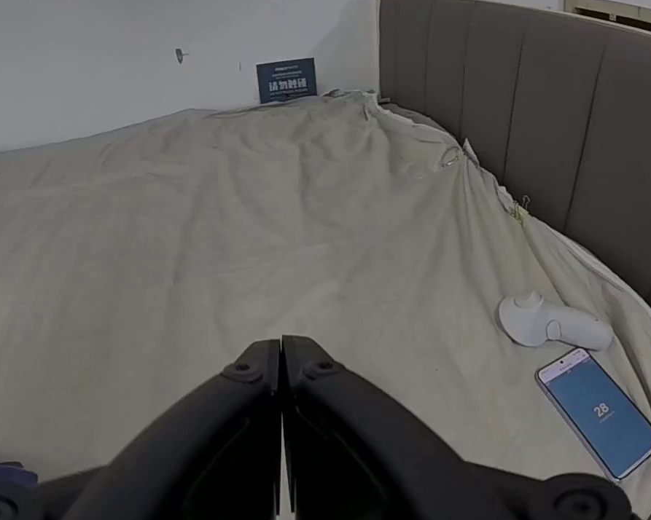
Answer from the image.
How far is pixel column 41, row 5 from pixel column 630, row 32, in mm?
Approx. 1343 mm

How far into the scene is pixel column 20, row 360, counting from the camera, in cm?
Approx. 42.0 cm

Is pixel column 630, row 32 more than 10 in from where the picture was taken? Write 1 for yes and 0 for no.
1

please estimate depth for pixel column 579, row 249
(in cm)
Approx. 47.9 cm

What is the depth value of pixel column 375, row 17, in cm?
Approx. 111.1 cm

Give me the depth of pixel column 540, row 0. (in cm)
Approx. 119.5 cm

